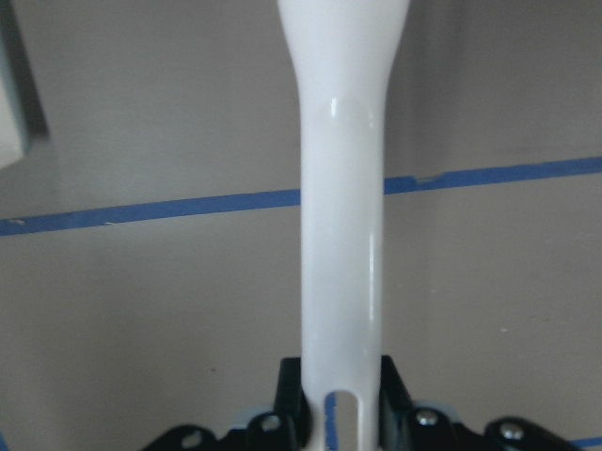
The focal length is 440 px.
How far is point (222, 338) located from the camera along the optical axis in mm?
300

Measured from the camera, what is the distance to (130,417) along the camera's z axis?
32.6 cm

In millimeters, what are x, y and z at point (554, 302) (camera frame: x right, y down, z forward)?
(176, 53, 304)

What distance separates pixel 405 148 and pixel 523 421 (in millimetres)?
171

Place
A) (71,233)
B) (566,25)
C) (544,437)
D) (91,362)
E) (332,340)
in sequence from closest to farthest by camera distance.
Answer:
(544,437), (332,340), (566,25), (71,233), (91,362)

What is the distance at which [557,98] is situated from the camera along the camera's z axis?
0.244 m

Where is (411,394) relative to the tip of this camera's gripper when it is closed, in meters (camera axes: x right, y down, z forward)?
(0.071, 0.070, 0.172)

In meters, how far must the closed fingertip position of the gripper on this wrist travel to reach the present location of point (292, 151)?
0.134

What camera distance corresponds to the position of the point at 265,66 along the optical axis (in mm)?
228

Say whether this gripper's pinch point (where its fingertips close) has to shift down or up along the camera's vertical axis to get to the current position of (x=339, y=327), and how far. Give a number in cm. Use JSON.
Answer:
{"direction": "up", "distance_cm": 2.8}

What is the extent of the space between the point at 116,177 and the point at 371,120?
0.176 metres

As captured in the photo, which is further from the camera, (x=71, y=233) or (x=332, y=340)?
(x=71, y=233)

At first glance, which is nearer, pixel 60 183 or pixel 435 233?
pixel 60 183

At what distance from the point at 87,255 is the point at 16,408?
0.147 metres

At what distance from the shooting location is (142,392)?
0.316 m

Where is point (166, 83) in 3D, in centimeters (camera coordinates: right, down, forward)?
(-7.1, -7.5, 22.8)

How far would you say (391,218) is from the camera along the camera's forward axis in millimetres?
269

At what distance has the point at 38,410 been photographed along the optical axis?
1.042 ft

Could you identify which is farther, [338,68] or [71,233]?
[71,233]

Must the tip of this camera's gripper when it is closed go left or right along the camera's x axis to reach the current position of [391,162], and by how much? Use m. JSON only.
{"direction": "right", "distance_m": 0.040}

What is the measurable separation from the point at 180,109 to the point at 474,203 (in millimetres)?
181

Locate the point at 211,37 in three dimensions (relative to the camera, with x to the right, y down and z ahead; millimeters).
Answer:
(-46, -96, 220)

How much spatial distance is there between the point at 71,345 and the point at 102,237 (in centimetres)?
8.8

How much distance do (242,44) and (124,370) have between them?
23.2cm

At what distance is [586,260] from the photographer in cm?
29.1

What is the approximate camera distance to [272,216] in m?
0.264

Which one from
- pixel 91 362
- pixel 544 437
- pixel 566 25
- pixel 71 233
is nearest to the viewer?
pixel 544 437
